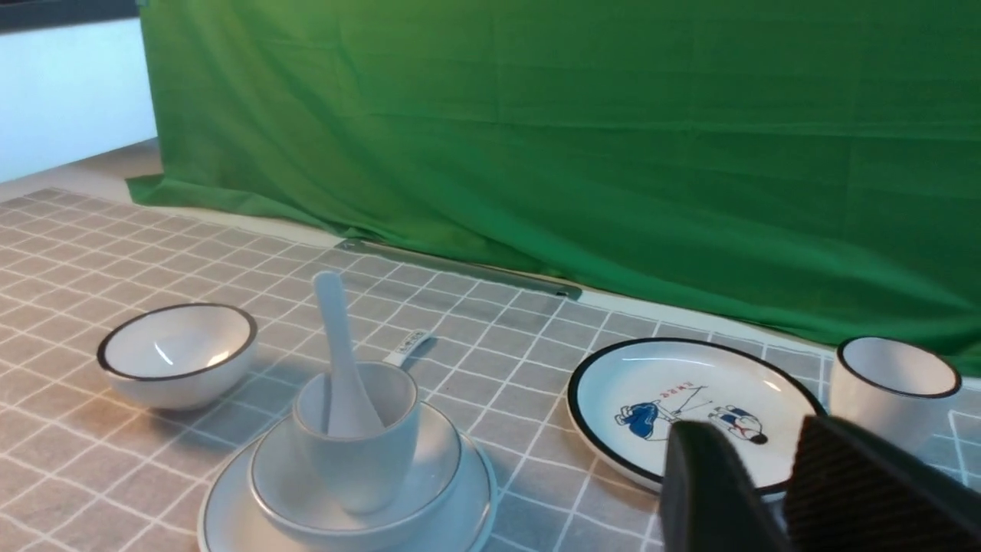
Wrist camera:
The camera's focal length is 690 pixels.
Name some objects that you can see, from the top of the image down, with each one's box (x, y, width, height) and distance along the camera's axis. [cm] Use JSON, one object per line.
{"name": "green cloth", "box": [130, 0, 851, 376], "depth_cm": 61.4}
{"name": "white spoon", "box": [313, 271, 71, 168], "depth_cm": 42.9}
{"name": "white bowl", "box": [97, 303, 161, 106], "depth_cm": 55.9}
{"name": "white cup", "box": [829, 337, 133, 116], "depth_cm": 44.6}
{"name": "white plate", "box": [568, 338, 257, 162], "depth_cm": 55.3}
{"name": "white cup", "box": [293, 362, 128, 152], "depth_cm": 40.0}
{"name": "white bowl", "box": [249, 402, 214, 150], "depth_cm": 42.6}
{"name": "white plate", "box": [198, 435, 299, 117], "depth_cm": 42.7}

